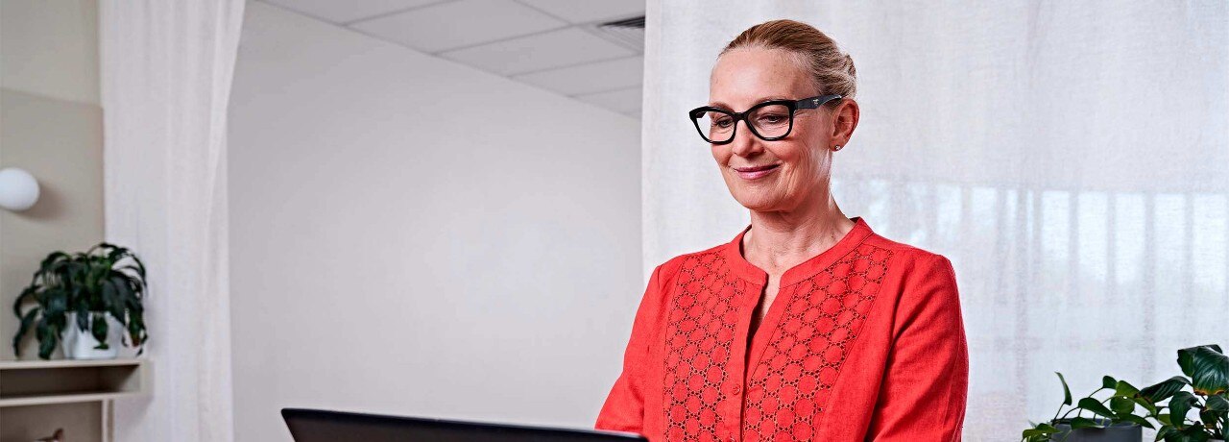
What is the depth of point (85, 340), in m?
3.770
